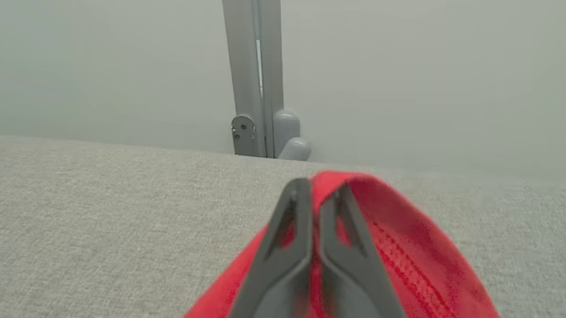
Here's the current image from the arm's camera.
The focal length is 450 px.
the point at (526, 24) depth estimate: 51 cm
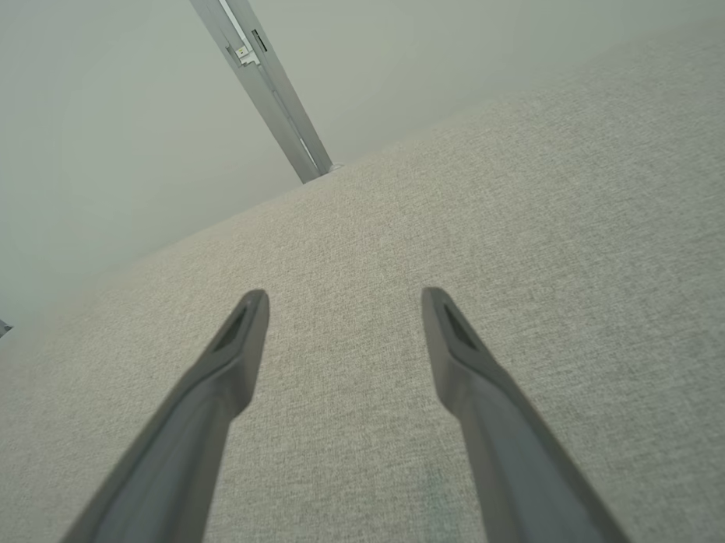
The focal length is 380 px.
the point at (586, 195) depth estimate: 23 cm
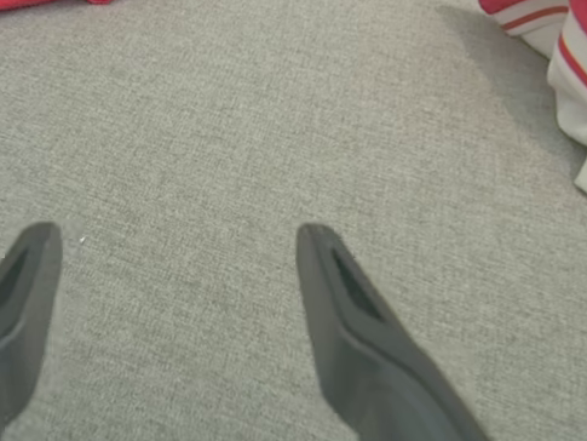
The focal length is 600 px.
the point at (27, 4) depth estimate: 25 cm
